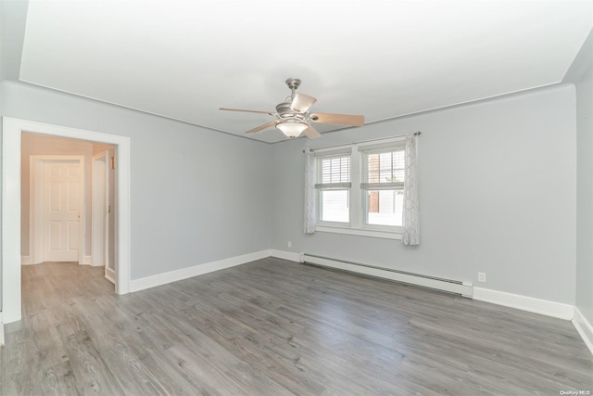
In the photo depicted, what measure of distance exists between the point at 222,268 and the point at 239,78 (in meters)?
3.39

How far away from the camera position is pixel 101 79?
2631 millimetres

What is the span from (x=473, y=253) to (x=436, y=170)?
1.22 metres

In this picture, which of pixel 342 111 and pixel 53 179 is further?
pixel 53 179

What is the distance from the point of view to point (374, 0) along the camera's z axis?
5.20ft

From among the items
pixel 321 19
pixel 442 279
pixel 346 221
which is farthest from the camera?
pixel 346 221

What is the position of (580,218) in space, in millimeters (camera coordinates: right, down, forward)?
(2948, 212, 2652)

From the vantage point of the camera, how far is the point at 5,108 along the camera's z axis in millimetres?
2684

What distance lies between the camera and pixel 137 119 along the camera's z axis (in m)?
3.66

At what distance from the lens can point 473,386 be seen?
1.83 metres

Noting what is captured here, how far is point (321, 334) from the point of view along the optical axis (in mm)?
2529

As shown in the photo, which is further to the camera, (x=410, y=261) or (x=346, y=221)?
(x=346, y=221)

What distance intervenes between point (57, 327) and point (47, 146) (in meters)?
4.09

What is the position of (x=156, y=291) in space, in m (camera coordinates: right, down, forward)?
(-1.99, 1.33, 3.63)

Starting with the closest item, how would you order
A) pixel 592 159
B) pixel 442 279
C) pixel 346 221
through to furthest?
1. pixel 592 159
2. pixel 442 279
3. pixel 346 221

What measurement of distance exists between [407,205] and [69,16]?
4.04m

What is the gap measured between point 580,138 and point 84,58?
16.1 feet

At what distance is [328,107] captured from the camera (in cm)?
343

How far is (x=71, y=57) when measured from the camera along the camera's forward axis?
2.23 metres

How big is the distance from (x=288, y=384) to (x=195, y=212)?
323 cm

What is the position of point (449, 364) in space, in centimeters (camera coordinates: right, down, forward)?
(124, 134, 206)

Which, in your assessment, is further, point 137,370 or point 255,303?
point 255,303

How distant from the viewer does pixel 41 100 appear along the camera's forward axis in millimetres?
2881
